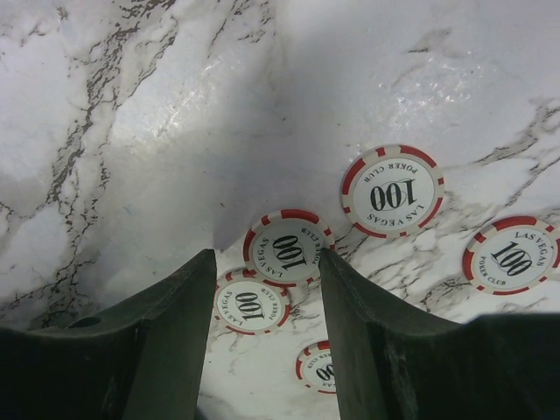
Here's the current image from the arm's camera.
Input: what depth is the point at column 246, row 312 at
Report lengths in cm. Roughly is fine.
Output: 17 cm
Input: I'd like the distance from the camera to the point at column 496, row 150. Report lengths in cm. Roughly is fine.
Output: 13 cm
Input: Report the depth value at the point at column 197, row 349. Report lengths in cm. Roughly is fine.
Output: 11 cm
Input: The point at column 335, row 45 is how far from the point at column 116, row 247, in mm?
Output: 128 mm
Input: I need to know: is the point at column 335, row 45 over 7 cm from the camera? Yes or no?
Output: yes
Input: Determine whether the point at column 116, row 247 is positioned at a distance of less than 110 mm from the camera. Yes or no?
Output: no
